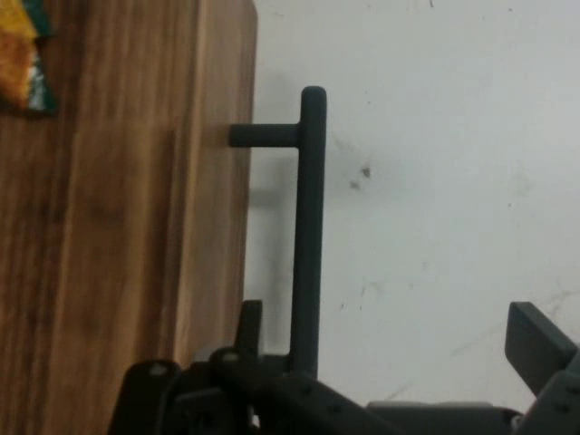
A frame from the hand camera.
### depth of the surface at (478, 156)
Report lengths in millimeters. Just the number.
371

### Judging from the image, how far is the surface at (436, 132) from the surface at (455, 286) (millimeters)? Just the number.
105

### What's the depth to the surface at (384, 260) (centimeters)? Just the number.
36.7

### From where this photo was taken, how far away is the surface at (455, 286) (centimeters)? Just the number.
35.9

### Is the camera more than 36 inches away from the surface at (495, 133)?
no

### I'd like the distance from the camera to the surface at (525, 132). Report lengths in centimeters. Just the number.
36.9

